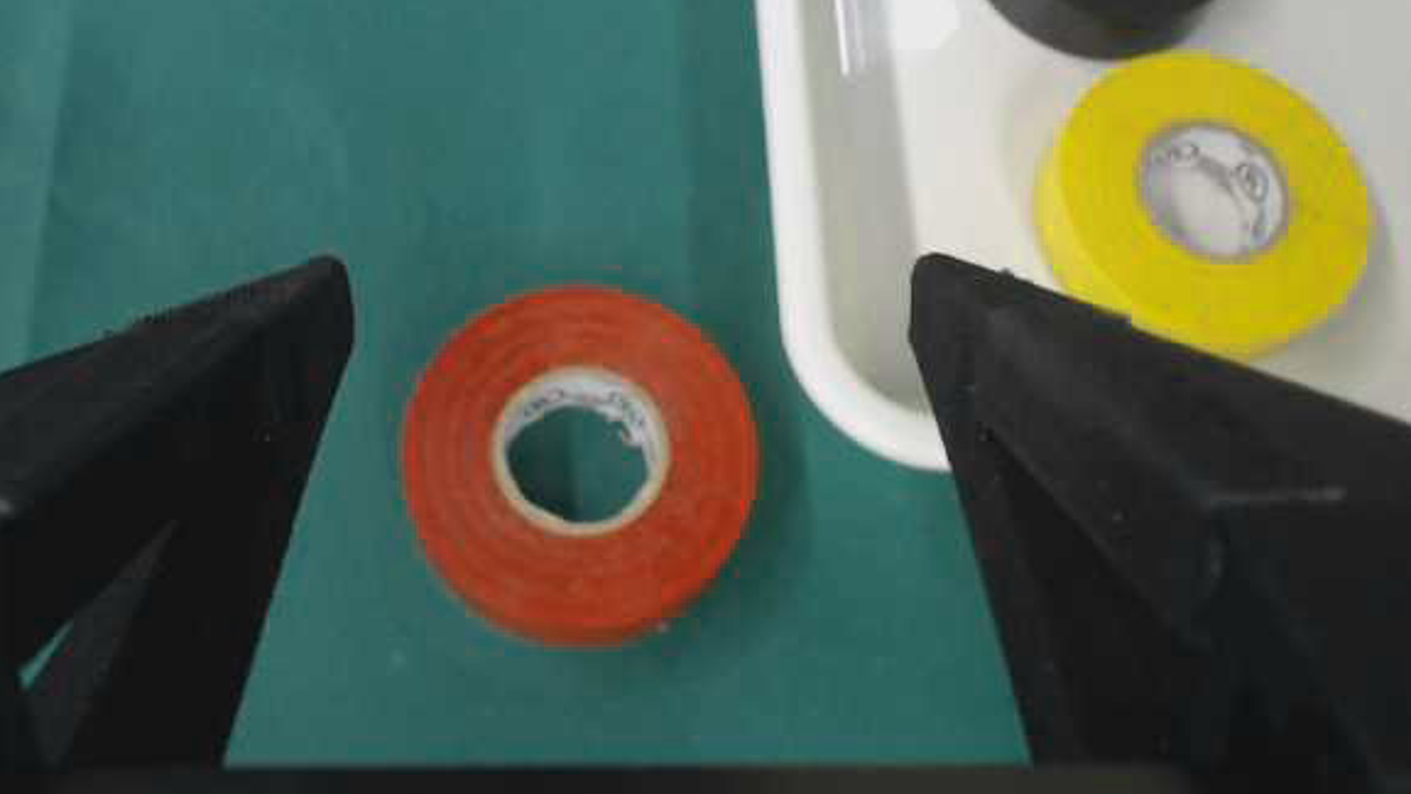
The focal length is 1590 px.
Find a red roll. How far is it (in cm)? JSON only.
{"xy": [559, 582], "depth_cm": 31.3}
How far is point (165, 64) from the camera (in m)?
0.375
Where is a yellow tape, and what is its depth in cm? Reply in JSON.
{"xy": [1115, 256], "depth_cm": 35.6}
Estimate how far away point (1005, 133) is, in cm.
38.9
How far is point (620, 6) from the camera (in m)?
0.395
